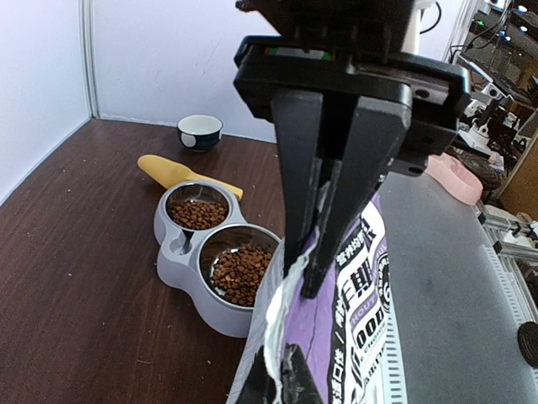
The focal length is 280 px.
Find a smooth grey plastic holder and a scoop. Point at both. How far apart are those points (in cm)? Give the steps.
Smooth grey plastic holder: at (189, 252), depth ≈ 39.6 cm
Scoop: at (169, 172), depth ≈ 52.3 cm
Difference in the image plane ≈ 15.7 cm
Depth difference = 52.3 - 39.6 = 12.7 cm
Distance = sqrt(difference in the image plane^2 + depth difference^2) = sqrt(15.7^2 + 12.7^2) = 20.2 cm
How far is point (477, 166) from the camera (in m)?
1.201
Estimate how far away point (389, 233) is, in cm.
57.6
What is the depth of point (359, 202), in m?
0.097
